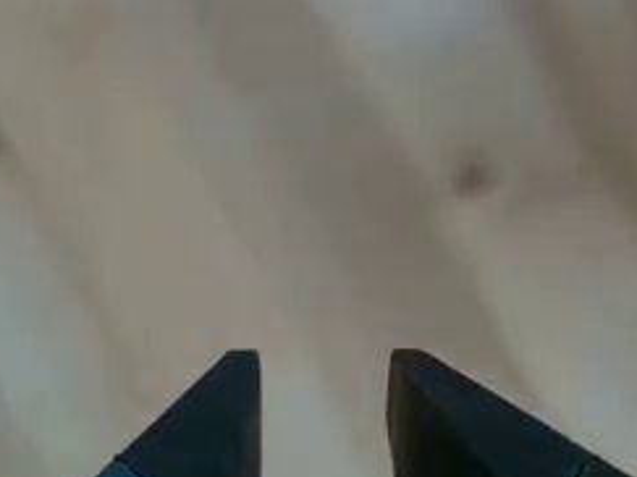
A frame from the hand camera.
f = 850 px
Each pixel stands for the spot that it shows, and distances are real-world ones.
Estimate the distance that separates the spot at pixel (192, 176) and the spot at pixel (87, 260). Reply in plain English.
Answer:
Between the spot at pixel (192, 176) and the spot at pixel (87, 260), the distance is 0.038m.
Give me the depth of the spot at pixel (308, 22). Reply in plain English.
Answer:
The photo places the spot at pixel (308, 22) at a depth of 0.178m.
how far is it the spot at pixel (617, 410) to the spot at pixel (40, 266)
Reply in plain English.
Answer:
Measured in 3D, the distance from the spot at pixel (617, 410) to the spot at pixel (40, 266) is 0.141m.
Is the spot at pixel (617, 410) in excess of 0.09m from the lens? Answer yes or no.
Answer:
yes
How far away does the spot at pixel (40, 266) sit from the point where this was shot? Reply in plain English.
Answer:
The depth at the spot at pixel (40, 266) is 0.217m.
From where this photo was taken, how far away is the spot at pixel (415, 87)? Reply in plain English.
Answer:
Along the camera's viewing axis, the spot at pixel (415, 87) is 0.175m out.
Please report the distance between the lens and the spot at pixel (192, 176). Reply in plain English.
Answer:
In camera coordinates, the spot at pixel (192, 176) has a depth of 0.196m.
